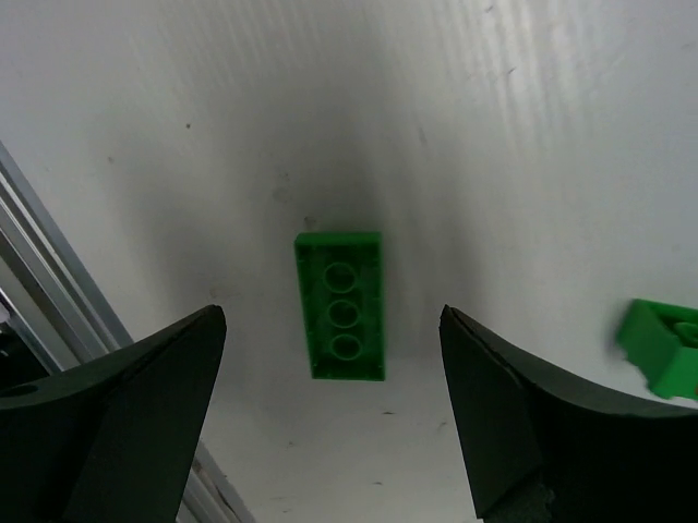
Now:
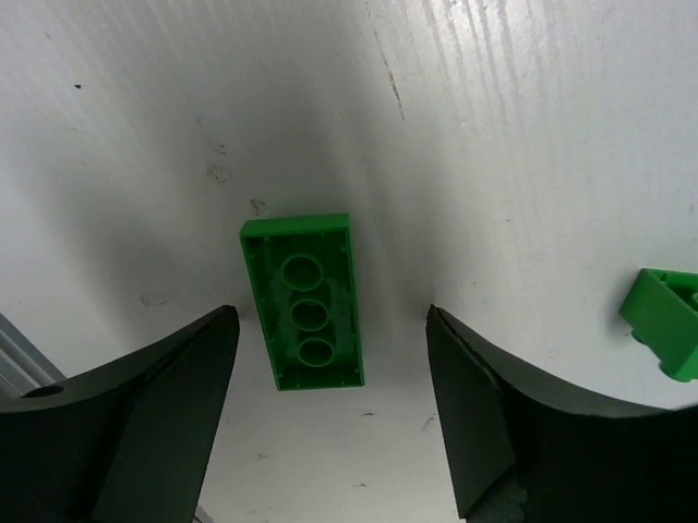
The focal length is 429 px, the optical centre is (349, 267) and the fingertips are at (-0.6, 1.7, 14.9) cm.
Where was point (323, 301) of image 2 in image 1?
[355, 303]
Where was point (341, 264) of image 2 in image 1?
[372, 272]
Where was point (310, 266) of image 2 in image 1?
[347, 272]
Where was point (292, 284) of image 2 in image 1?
[331, 287]
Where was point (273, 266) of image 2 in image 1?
[317, 270]
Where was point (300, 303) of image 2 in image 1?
[336, 303]
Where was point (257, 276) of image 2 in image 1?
[304, 278]
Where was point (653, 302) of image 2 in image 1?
[644, 328]
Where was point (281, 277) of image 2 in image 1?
[323, 280]
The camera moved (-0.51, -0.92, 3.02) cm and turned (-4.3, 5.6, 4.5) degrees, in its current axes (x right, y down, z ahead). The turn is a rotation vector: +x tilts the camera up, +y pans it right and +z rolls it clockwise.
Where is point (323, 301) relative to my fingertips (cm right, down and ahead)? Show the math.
Match in image 1: (355, 303)
Lens distortion: small
Corrected for the turn = (355, 303) rotated by (4.3, -5.6, -4.5) degrees = (315, 272)
Shift in y = 272 − 301 = -29 px
Pixels from centre = 272 − 267 = 5 px
Depth = (focal length × move down − pixels from centre × move ahead) ÷ shift = (429 × (-0.92) − 5 × 3.02) ÷ (-29) = (-394.68 − 15.1) ÷ (-29) = -409.78 ÷ (-29) = 14.1 cm
Right of the camera = (x − centre x) × depth ÷ focal length = (323 − 349) × 14.1 ÷ 429 = -0.9 cm
Down from the camera = (y − centre y) × depth ÷ focal length = (301 − 267) × 14.1 ÷ 429 = 1.1 cm
From the fingertips = (right, down, depth) − fingertips = (-0.9, 1.1, 14.1) − (-0.6, 1.7, 14.9) = (-0.3, -0.6, -0.8) cm
Between the fingers? yes
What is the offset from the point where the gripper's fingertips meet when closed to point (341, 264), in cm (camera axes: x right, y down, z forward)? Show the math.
Match in image 1: (372, 272)
Lens distortion: small
Corrected for the turn = (372, 272) rotated by (4.3, -5.6, -4.5) degrees = (329, 240)
Shift in y = 240 − 264 = -24 px
Pixels from centre = 240 − 267 = -27 px
Depth = (focal length × move down − pixels from centre × move ahead) ÷ shift = (429 × (-0.92) − (-27) × 3.02) ÷ (-24) = (-394.68 − (-81.54)) ÷ (-24) = -313.14 ÷ (-24) = 13.0 cm
Right of the camera = (x − centre x) × depth ÷ focal length = (341 − 349) × 13.0 ÷ 429 = -0.2 cm
Down from the camera = (y − centre y) × depth ÷ focal length = (264 − 267) × 13.0 ÷ 429 = -0.1 cm
From the fingertips = (right, down, depth) − fingertips = (-0.2, -0.1, 13.0) − (-0.6, 1.7, 14.9) = (0.4, -1.8, -1.9) cm
Between the fingers? no
